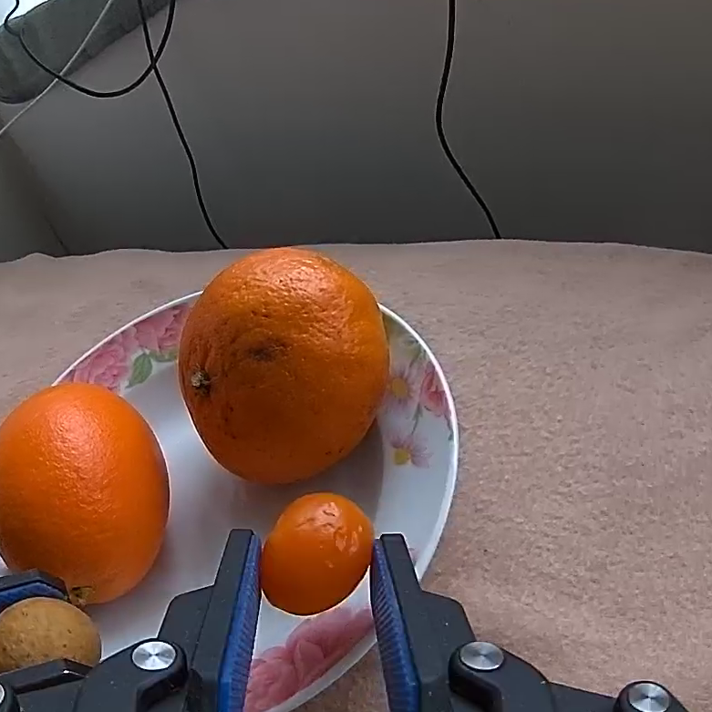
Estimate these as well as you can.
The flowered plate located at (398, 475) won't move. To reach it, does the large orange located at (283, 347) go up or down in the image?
Down.
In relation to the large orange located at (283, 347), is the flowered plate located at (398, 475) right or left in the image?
Right.
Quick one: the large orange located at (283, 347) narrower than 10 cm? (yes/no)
Yes.
